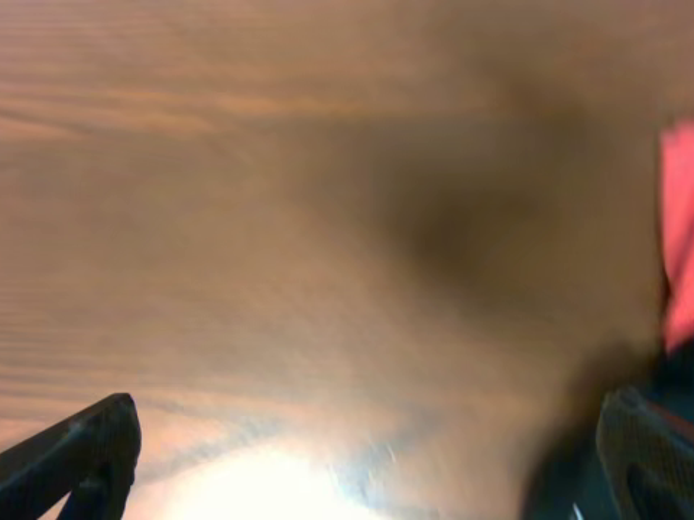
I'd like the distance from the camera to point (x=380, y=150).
Around 28.2 centimetres.

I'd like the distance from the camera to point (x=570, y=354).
Around 24.8 centimetres.

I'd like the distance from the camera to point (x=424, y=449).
Around 24.6 centimetres.

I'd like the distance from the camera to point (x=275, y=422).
Around 25.7 centimetres.

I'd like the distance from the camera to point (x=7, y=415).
Around 27.3 centimetres.

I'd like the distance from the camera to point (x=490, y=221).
Around 26.7 centimetres.

